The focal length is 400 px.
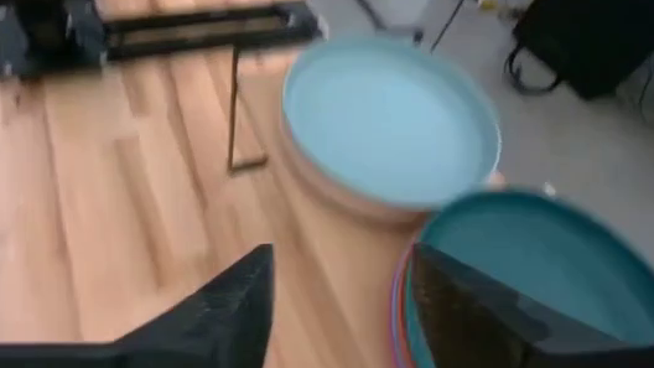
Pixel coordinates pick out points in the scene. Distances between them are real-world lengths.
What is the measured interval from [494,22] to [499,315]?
9.537ft

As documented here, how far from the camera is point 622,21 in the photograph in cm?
197.7

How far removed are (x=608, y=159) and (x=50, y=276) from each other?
2.42 m

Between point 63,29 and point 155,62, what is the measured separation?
116 millimetres

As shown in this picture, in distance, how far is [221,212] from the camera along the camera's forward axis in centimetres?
45.8

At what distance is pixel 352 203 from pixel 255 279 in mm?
227

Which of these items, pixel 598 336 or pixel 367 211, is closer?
pixel 598 336

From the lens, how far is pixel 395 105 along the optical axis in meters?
0.38

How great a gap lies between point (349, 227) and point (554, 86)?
2.40 m

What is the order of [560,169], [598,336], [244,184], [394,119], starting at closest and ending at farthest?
[598,336]
[394,119]
[244,184]
[560,169]

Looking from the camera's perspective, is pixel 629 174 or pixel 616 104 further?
pixel 616 104

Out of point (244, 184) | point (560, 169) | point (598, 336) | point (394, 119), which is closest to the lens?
point (598, 336)

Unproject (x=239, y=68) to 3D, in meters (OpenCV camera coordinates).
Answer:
(-0.130, -0.171, 0.592)

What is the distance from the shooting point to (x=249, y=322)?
76 mm

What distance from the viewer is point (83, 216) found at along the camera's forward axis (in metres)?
0.41

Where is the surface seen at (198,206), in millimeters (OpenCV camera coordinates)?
(-148, 26, 455)

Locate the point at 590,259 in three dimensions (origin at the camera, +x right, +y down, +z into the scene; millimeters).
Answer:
(196, 56, 306)

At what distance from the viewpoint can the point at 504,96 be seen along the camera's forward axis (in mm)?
2183

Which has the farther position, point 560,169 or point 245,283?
point 560,169

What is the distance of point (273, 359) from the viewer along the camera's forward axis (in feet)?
1.27

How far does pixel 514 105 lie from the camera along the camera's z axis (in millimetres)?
2153

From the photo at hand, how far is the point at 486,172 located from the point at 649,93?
2.91 m

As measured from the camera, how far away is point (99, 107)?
0.50 m
